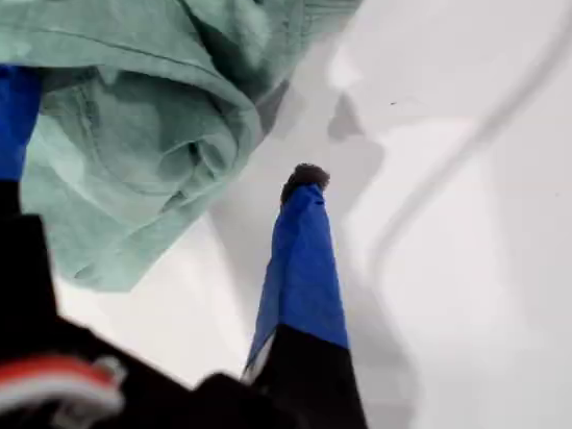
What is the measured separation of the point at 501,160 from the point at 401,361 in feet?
0.33

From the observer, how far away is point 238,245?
225 millimetres

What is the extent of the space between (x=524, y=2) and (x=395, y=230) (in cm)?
9.0

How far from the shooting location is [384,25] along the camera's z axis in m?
0.18

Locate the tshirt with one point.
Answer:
(144, 122)

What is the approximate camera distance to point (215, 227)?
225 millimetres

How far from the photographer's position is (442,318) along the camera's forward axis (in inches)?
8.43

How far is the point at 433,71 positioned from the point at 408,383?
138 mm

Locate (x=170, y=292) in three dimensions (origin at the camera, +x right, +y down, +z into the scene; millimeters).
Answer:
(-57, 38, 252)

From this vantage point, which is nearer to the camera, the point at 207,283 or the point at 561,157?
the point at 561,157

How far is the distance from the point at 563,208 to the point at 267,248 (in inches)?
4.59

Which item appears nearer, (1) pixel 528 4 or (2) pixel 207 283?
(1) pixel 528 4

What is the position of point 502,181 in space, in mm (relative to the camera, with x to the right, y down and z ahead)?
(79, -12, 189)

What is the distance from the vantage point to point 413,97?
18.4 cm

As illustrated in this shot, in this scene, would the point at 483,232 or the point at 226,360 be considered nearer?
the point at 483,232

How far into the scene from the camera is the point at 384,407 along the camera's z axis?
0.24m

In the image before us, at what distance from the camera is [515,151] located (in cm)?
18.3

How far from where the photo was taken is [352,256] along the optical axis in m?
0.22
